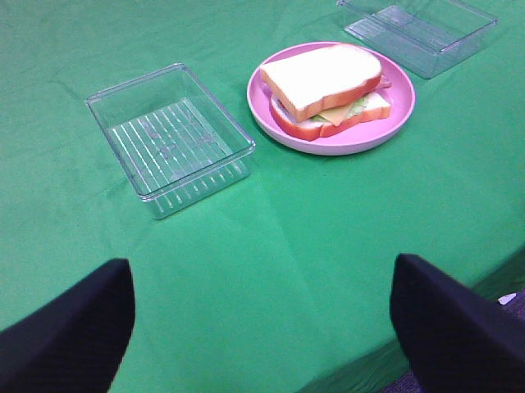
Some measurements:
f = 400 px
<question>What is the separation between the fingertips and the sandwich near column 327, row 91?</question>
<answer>about 15.3 inches</answer>
